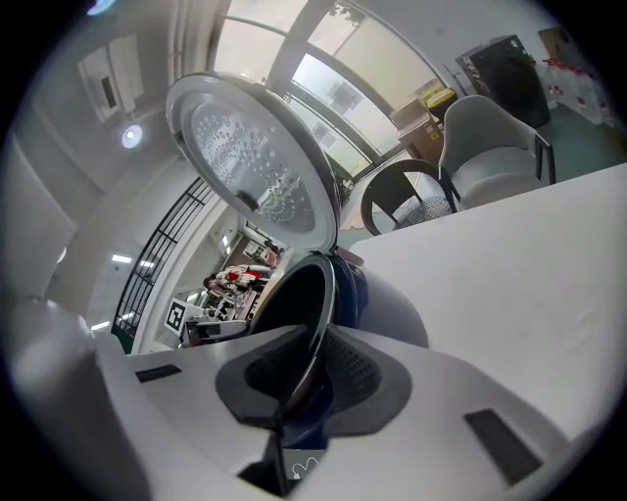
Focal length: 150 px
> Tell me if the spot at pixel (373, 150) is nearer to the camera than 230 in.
yes
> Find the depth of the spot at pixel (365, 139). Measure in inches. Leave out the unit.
118
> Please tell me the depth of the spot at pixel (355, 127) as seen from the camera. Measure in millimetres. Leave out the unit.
2858
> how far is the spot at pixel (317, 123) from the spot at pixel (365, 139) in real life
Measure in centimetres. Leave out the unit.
128
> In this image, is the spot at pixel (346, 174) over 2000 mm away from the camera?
yes
